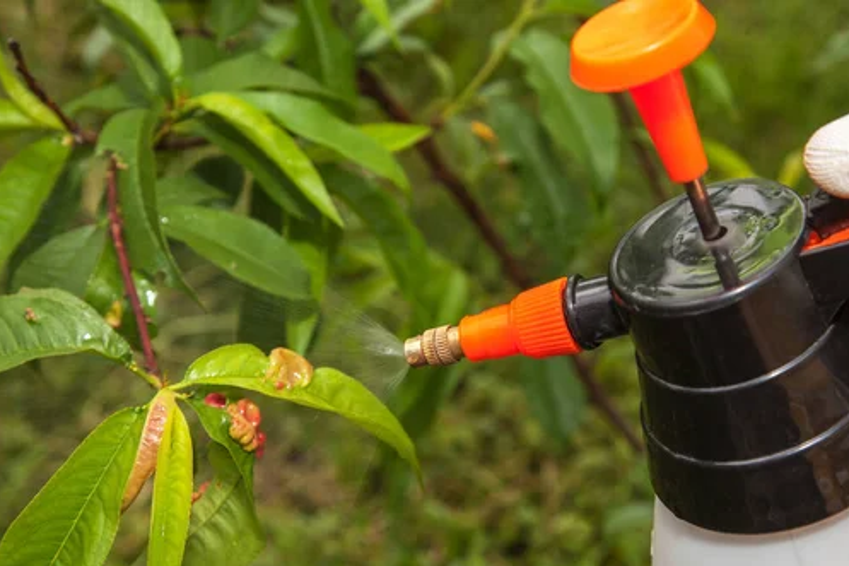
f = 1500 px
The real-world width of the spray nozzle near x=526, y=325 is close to 1 inch.
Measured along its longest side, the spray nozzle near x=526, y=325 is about 3 inches.
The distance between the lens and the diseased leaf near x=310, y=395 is 21 inches.
